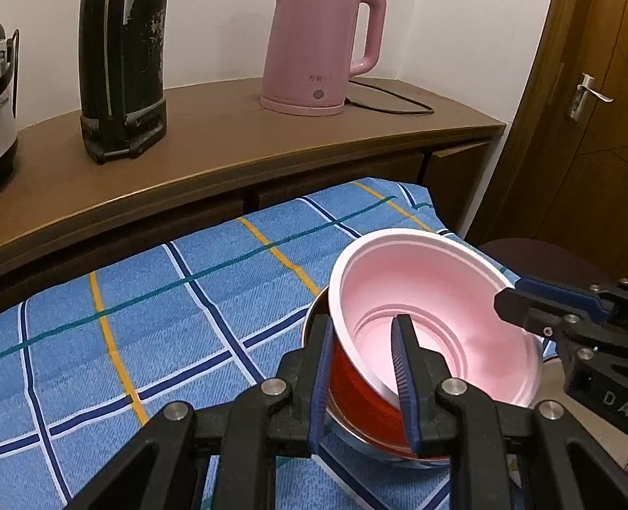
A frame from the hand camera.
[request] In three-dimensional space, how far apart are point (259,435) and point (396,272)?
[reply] 5.3 inches
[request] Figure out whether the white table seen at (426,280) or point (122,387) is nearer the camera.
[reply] not in the image
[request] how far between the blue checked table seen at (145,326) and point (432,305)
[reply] 7.7 inches
